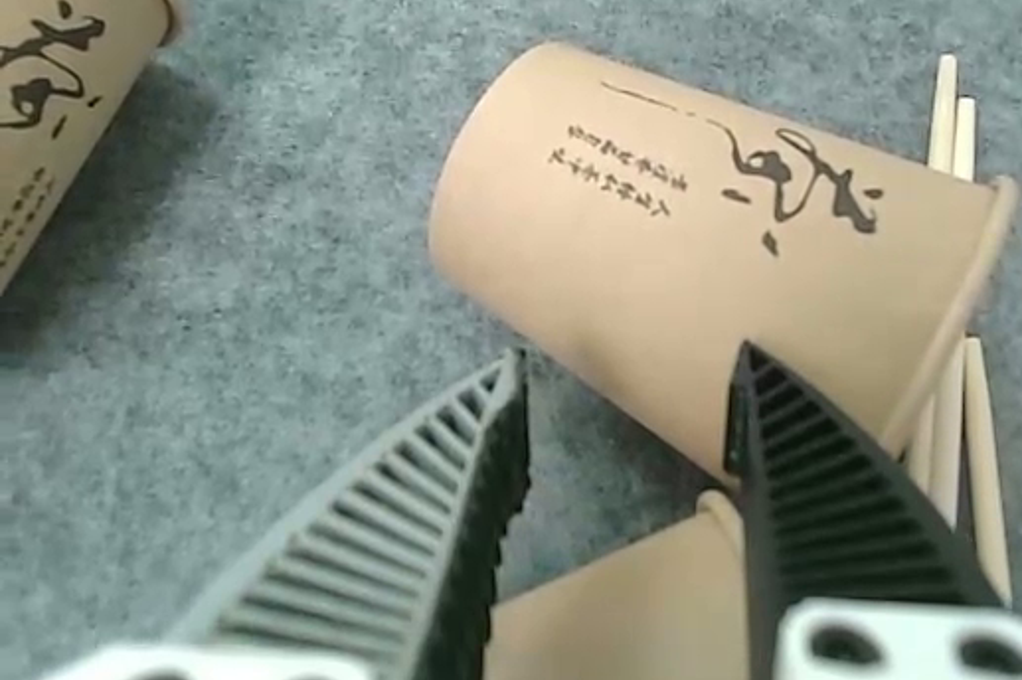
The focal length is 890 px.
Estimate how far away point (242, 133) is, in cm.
21.6
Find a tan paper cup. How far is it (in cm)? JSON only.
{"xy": [647, 222], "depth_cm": 14.3}
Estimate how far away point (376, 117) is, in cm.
22.0
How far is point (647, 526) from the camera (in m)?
0.182
